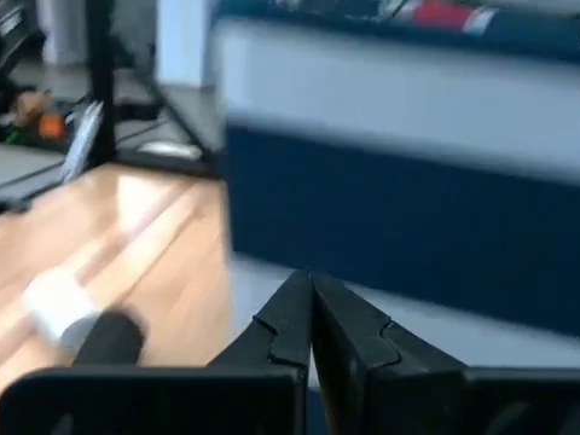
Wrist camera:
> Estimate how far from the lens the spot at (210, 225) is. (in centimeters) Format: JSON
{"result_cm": 55.2}
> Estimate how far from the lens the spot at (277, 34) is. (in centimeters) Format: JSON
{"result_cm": 12.1}
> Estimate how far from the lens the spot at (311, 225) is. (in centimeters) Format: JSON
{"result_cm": 15.0}
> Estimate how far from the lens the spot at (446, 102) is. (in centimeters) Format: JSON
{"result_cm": 11.9}
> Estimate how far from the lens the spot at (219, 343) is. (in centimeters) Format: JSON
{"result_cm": 34.4}
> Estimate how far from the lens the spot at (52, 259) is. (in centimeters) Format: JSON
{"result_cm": 42.2}
